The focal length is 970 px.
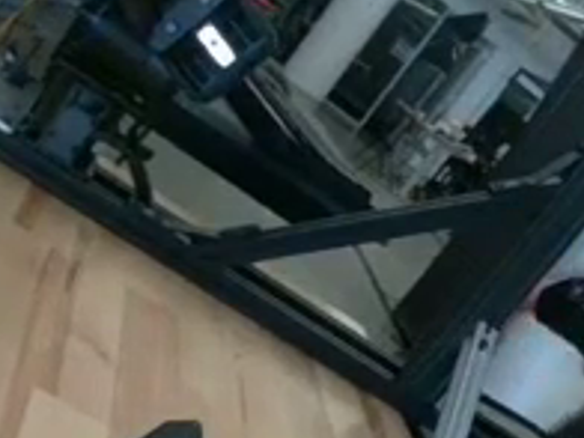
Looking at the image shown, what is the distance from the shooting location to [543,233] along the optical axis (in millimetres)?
740

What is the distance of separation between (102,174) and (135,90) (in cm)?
6.9

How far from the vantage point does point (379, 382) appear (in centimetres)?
75.3

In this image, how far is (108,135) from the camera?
0.746 m

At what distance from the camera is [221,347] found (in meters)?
0.637

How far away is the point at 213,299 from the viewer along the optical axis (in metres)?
0.705

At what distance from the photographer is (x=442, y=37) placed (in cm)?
385.7

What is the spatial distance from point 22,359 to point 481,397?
442 mm

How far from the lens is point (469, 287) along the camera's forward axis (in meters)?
0.761

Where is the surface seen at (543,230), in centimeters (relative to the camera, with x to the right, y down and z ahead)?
(19.3, 1.0, 73.9)

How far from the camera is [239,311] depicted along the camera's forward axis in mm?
719

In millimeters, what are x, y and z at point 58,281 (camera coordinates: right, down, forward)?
(-136, 38, 567)

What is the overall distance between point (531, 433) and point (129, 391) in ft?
1.315

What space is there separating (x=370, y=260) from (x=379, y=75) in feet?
10.162

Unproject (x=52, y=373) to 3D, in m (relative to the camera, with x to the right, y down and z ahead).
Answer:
(-0.118, 0.077, 0.473)

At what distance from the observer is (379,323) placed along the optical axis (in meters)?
0.796

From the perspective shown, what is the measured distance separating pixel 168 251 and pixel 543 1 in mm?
3701
